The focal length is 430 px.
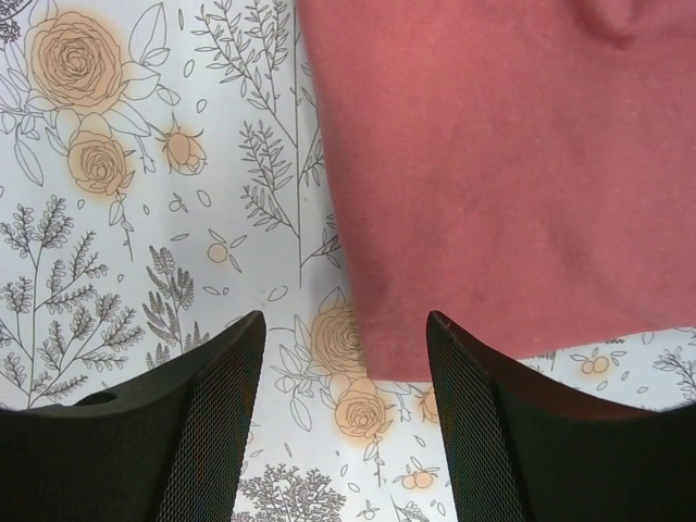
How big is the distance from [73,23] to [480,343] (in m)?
0.200

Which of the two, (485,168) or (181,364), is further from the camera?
(485,168)

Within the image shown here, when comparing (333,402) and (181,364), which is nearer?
(181,364)

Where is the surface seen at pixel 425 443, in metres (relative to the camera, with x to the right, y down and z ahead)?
(0.040, 0.093, 0.222)

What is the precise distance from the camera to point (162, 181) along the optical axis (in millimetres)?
190

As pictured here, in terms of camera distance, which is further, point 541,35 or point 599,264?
point 599,264

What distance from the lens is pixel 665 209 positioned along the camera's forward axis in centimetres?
19.2

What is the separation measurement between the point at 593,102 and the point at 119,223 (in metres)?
0.216

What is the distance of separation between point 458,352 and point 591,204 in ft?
0.424

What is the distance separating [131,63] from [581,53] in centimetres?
18.9

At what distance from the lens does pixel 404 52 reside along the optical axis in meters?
0.177

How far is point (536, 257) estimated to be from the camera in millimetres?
198

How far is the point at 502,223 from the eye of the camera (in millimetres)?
194

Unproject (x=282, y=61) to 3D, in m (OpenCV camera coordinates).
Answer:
(-0.028, -0.086, 0.178)

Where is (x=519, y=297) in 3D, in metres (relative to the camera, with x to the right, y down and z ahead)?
(0.081, 0.015, 0.203)

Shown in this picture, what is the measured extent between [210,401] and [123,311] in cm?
13.8

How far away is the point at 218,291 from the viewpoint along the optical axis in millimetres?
202

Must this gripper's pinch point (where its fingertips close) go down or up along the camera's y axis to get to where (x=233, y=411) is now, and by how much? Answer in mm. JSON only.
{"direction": "down", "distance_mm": 18}

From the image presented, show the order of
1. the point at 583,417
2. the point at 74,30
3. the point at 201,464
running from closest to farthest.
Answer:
the point at 583,417
the point at 201,464
the point at 74,30

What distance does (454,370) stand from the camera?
110 millimetres

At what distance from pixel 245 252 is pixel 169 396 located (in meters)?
0.126

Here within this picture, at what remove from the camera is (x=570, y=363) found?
212mm

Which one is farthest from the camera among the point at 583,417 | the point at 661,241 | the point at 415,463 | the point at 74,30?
the point at 415,463

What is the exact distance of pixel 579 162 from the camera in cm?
18.8

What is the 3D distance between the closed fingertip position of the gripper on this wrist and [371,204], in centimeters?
6.3

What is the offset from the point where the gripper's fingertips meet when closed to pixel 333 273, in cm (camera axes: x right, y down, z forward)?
(-0.6, -1.6, 5.1)

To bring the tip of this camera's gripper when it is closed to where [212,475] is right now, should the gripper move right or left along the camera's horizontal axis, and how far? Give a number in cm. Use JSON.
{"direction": "left", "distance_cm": 2.9}
